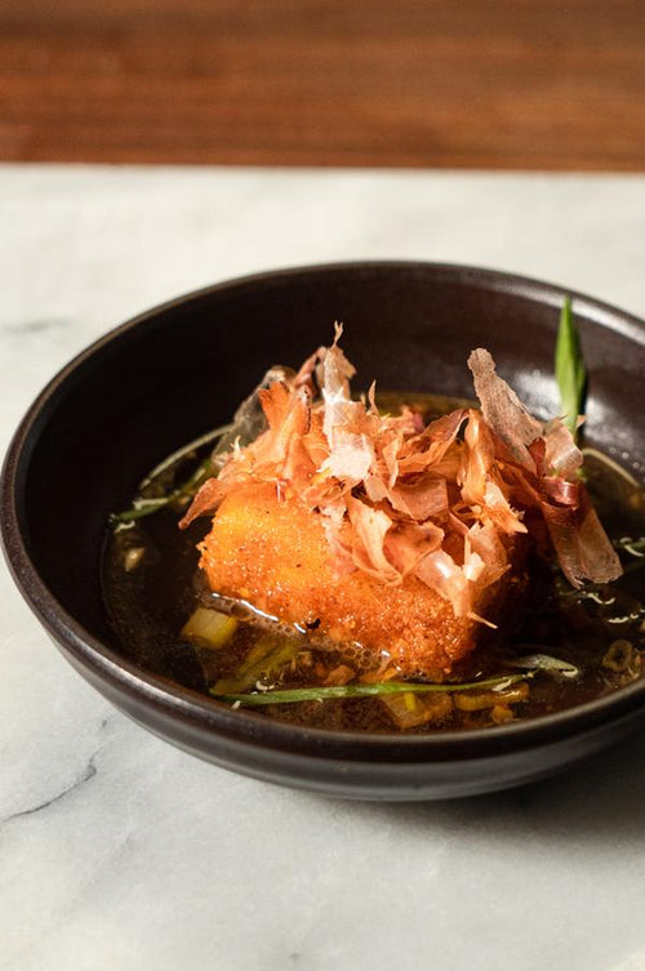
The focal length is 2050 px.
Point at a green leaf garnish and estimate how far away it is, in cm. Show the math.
Pixel: (363, 691)
Endpoints: (213, 696), (530, 676)
Apparent span = sqrt((530 - 213)^2 + (696 - 676)^2) = 318 px
True span: about 6.6 cm
Distance = focal length * true span / apparent span = 2050 * 6.6 / 318 = 42.5 cm
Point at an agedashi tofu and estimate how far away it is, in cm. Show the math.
Pixel: (395, 515)
Endpoints: (190, 511), (596, 519)
Apparent span = sqrt((596 - 190)^2 + (519 - 511)^2) = 406 px
True span: about 8.8 cm
Distance = focal length * true span / apparent span = 2050 * 8.8 / 406 = 44.4 cm
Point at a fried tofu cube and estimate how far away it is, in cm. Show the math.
Pixel: (328, 598)
Endpoints: (212, 529), (472, 647)
Apparent span = sqrt((472 - 212)^2 + (647 - 529)^2) = 286 px
True span: about 6.2 cm
Distance = focal length * true span / apparent span = 2050 * 6.2 / 286 = 44.4 cm
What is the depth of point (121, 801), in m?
0.427
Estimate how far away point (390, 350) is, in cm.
53.5
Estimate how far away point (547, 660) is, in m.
0.438
